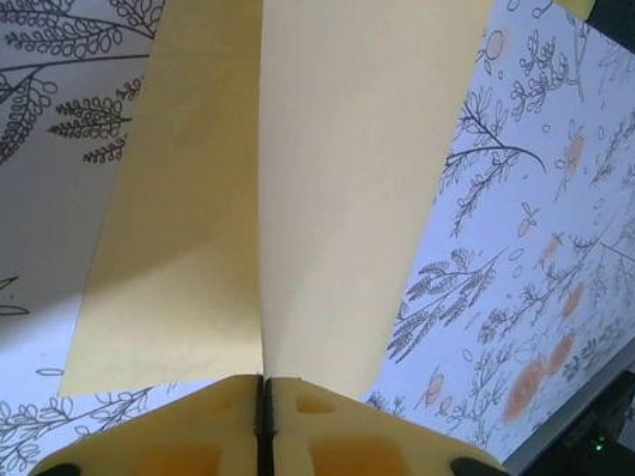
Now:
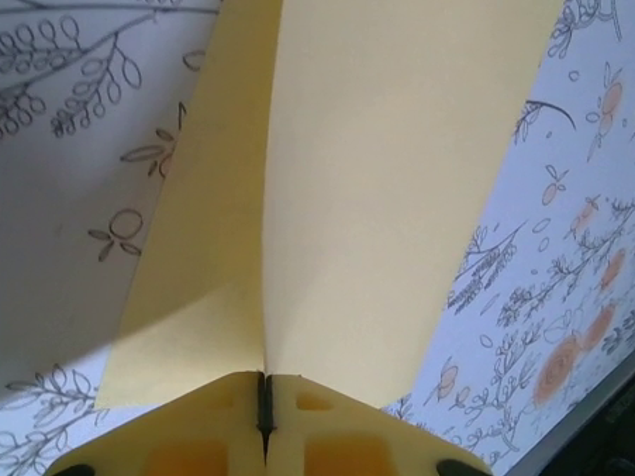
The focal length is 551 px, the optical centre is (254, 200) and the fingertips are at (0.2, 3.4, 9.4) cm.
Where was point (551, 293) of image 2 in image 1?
[522, 317]
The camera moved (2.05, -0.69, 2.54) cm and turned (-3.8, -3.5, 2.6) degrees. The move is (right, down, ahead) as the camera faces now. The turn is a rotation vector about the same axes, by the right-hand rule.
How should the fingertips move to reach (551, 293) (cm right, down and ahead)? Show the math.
Match in image 1: (522, 317)
Lens distortion: small
With the camera's turn undone = (522, 317) rotated by (3.8, 3.5, -2.6) degrees = (566, 269)
Parallax in y = 269 - 293 = -24 px
Pixels from centre = 269 - 200 = 69 px
Depth = (focal length * move down - pixels from centre * move ahead) / parallax = (551 * (-0.69) - 69 * 2.54) / (-24) = (-380.19 - 175.26) / (-24) = -555.45 / (-24) = 23.1 cm
Right of the camera = (x - centre x) * depth / focal length = (551 - 254) * 23.1 / 551 = 12.5 cm
Down from the camera = (y - centre y) * depth / focal length = (293 - 200) * 23.1 / 551 = 3.9 cm
Offset = (right, down, depth) - fingertips = (12.5, 3.9, 23.1) - (0.2, 3.4, 9.4) = (12.3, 0.5, 13.7) cm
Is that point where the fingertips would close? no
